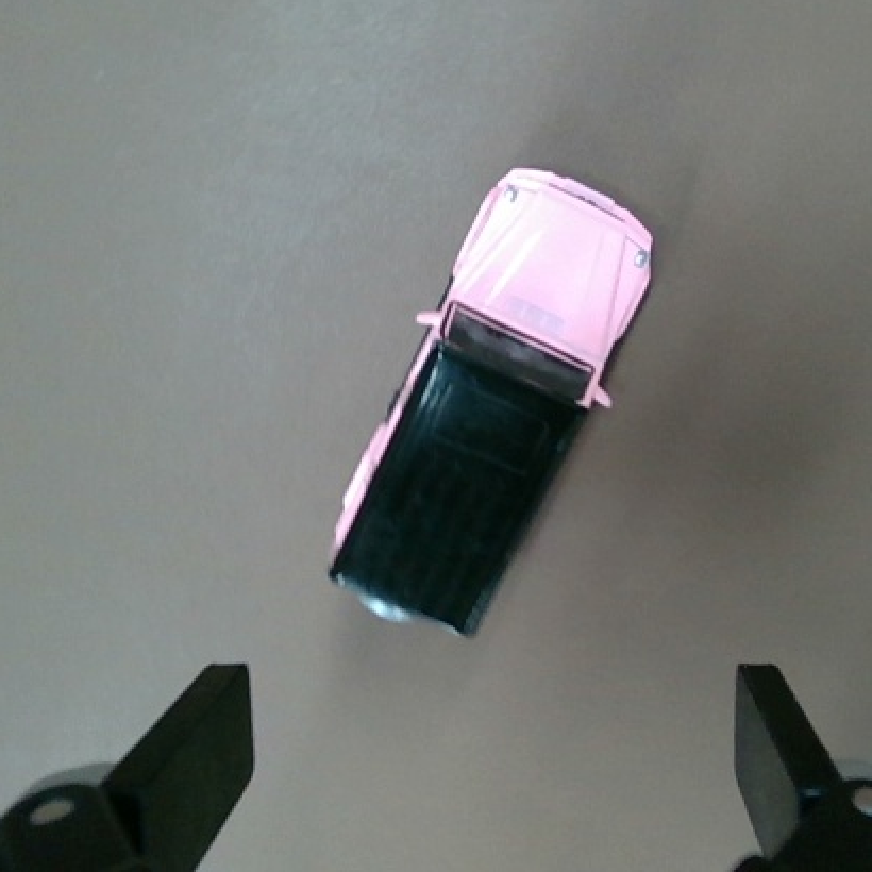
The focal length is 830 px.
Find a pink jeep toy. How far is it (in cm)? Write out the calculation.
Location: (547, 286)
Edge pixels: (372, 607), (607, 198)
Apparent size = sqrt((607 - 372)^2 + (607 - 198)^2) = 472 px
Physical size: about 12.8 cm
Distance from the camera = focal length * physical size / apparent size = 830 * 12.8 / 472 = 22.5 cm
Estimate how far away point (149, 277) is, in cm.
24.3
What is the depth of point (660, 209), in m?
0.246
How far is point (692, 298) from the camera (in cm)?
25.2
